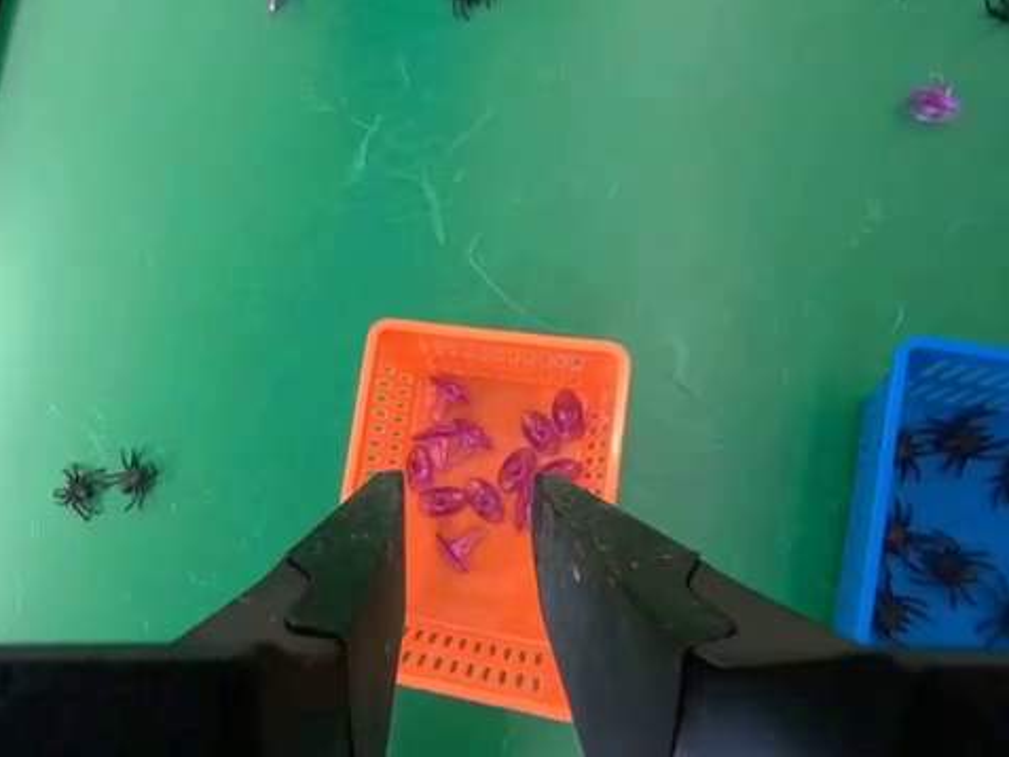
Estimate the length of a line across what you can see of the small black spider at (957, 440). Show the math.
Actual size ≈ 2.4 cm
Edge pixels: (935, 451), (987, 427)
Size in pixels = sqrt((987 - 935)^2 + (451 - 427)^2) = 57 px
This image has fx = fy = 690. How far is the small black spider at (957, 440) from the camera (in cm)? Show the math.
Depth = focal length * actual size / size in pixels = 690 * 2.4 / 57 = 29.1 cm
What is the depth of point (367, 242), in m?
0.374
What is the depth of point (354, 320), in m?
0.369
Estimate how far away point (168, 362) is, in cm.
38.8
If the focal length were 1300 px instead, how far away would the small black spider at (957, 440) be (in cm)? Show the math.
Depth = focal length * actual size / size in pixels = 1300 * 2.4 / 57 = 54.7 cm
